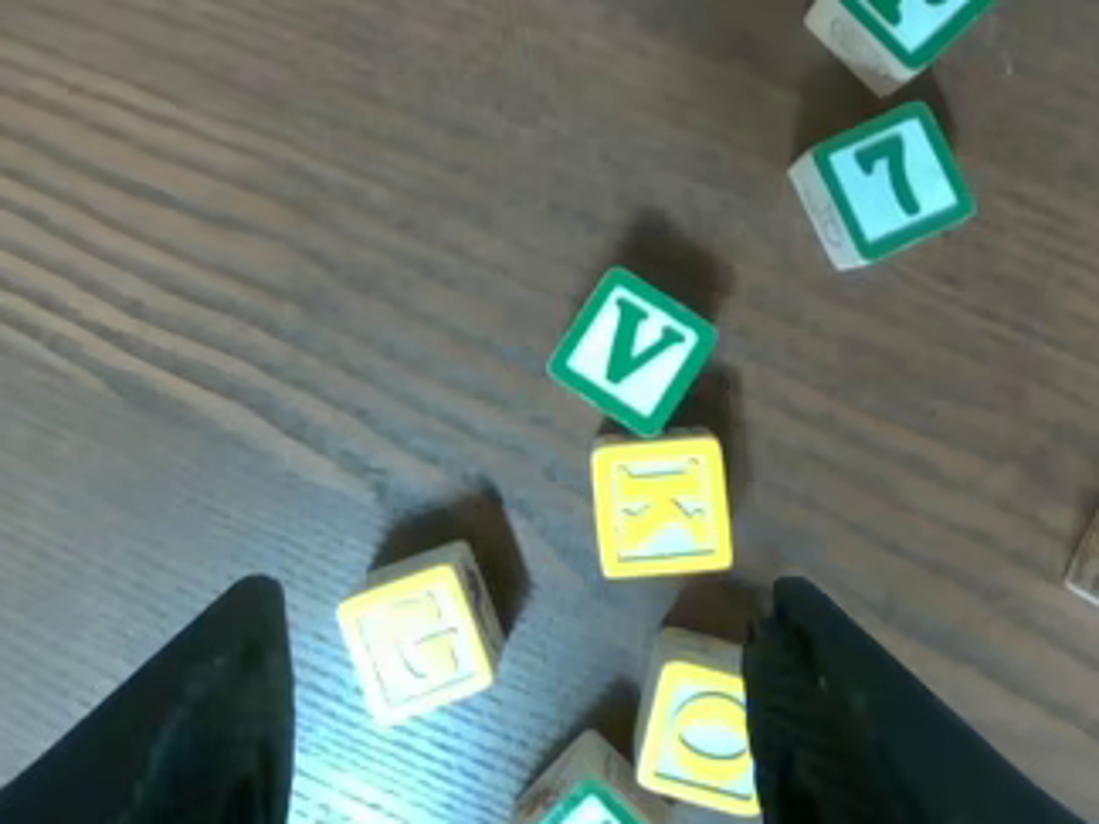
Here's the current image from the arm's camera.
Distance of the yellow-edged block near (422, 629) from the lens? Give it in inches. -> It's 10.1 in away.
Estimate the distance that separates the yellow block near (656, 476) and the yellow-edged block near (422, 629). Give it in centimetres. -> Around 6.5 cm, point to point.
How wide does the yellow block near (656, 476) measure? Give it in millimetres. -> 30 mm or so.
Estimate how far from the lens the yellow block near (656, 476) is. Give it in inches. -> It's roughly 10.0 in from the lens.
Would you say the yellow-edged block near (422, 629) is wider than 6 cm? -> No.
